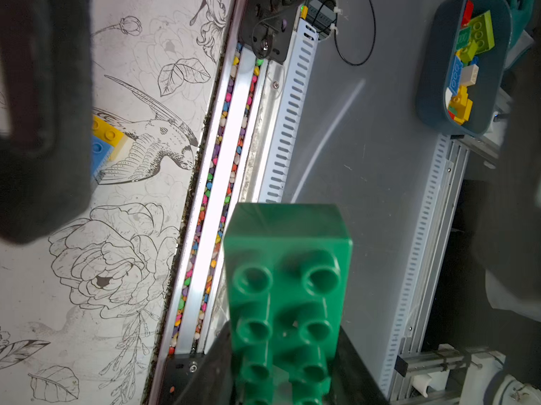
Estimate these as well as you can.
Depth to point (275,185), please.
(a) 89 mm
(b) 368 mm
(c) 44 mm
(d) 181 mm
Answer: (b) 368 mm
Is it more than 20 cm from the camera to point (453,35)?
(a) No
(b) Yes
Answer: (b) Yes
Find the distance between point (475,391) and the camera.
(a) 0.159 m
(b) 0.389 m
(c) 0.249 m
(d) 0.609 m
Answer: (d) 0.609 m
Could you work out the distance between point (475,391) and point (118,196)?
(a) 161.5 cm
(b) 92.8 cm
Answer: (b) 92.8 cm
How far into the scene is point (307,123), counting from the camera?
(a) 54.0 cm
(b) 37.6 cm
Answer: (b) 37.6 cm
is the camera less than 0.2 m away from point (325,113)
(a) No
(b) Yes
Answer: (a) No
